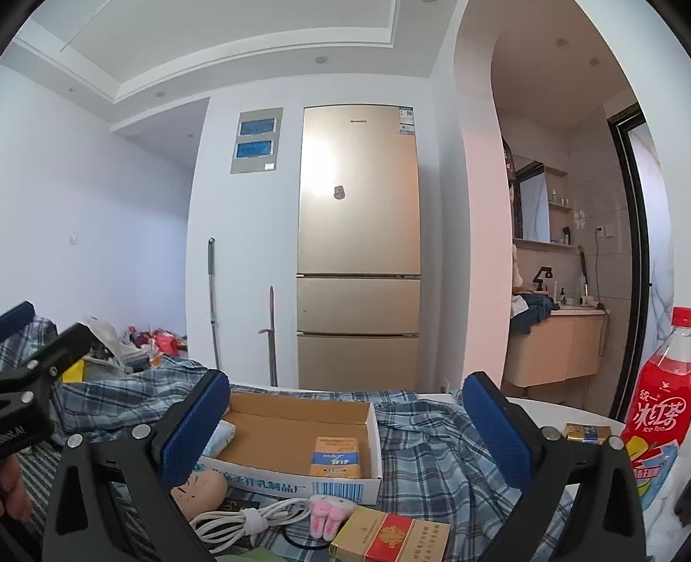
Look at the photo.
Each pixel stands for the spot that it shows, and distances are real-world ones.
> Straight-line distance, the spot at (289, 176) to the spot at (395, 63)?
1.13 metres
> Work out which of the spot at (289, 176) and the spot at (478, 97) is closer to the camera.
the spot at (478, 97)
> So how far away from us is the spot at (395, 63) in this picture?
1.50 metres
